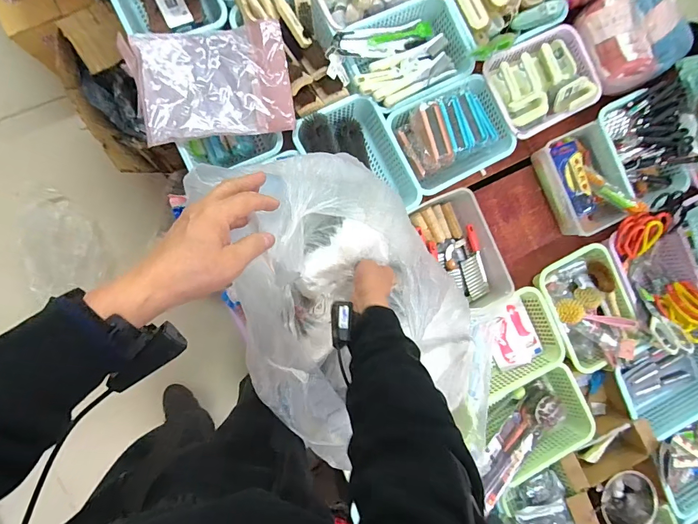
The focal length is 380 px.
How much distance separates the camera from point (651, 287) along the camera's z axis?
110.5cm

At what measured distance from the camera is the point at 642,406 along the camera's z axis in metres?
1.126

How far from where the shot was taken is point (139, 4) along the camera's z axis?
2.968ft

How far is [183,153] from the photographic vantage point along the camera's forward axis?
840 millimetres

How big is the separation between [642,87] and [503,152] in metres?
0.500

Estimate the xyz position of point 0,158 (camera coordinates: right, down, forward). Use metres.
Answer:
(-1.288, -0.380, 1.396)

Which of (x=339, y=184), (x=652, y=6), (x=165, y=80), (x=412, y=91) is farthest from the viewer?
(x=652, y=6)

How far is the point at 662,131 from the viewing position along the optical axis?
1063mm

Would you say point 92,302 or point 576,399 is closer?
point 92,302

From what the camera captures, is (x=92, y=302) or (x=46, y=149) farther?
(x=46, y=149)

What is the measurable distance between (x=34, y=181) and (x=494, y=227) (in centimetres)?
167.3

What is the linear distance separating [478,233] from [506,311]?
0.222 metres

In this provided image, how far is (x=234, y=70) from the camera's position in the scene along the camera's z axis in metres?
0.857

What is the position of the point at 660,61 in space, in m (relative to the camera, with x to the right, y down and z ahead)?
(0.886, -0.569, 1.075)

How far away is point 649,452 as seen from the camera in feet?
3.245

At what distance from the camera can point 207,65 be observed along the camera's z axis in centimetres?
85.9

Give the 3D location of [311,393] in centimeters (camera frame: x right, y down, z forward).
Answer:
(-6.9, 24.0, 69.0)

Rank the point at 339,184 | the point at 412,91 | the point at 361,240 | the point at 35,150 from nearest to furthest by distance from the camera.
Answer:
1. the point at 339,184
2. the point at 361,240
3. the point at 412,91
4. the point at 35,150

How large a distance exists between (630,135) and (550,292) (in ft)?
1.705

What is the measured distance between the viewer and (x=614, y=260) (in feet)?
3.450

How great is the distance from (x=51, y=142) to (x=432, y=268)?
63.26 inches

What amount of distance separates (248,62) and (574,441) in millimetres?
1246

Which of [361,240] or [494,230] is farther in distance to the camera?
[494,230]
